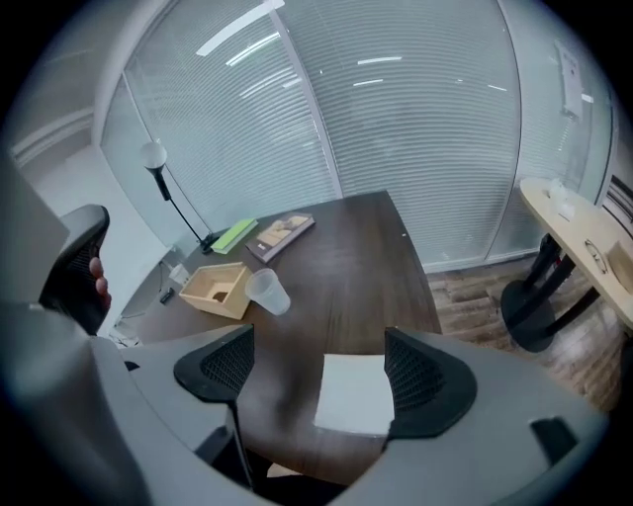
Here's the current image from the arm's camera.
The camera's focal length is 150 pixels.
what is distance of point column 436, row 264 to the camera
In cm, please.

91.8 cm

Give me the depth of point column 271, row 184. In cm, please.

78.6 cm

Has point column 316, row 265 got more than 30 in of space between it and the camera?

No

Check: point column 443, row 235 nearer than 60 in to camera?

Yes

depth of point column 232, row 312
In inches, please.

12.0 in

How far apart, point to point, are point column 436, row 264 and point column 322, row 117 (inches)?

45.3 in

